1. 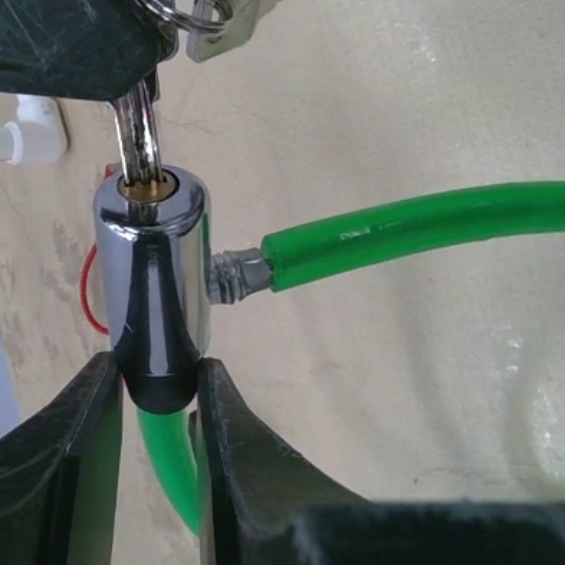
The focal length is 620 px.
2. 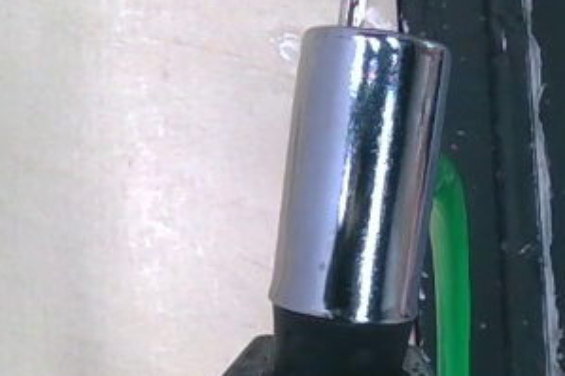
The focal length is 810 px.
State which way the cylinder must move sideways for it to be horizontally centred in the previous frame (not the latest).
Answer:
right
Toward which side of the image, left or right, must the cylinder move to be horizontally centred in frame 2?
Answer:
left
